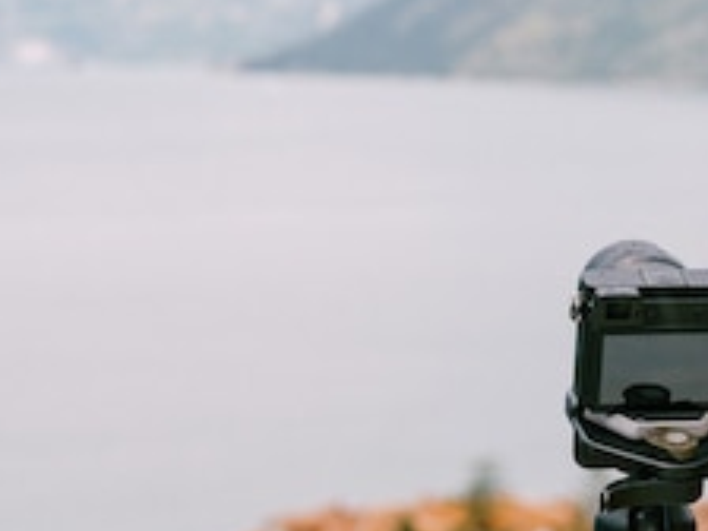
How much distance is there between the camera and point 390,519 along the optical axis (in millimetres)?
24781

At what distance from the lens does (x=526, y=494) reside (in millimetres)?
37356

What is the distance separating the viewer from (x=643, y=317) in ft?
3.94

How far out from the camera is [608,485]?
4.24 feet

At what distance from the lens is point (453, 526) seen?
23789mm

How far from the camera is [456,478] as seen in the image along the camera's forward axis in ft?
124
